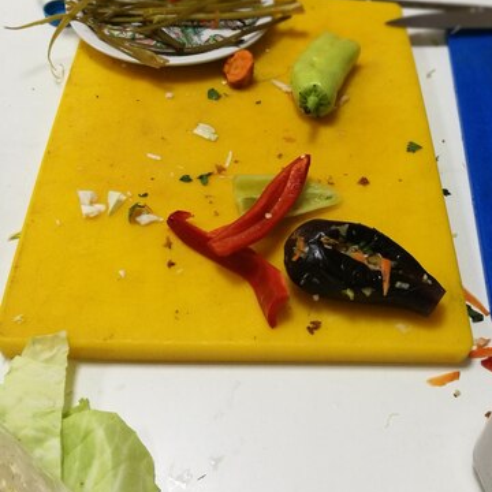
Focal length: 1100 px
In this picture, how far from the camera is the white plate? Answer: approx. 107.7 centimeters
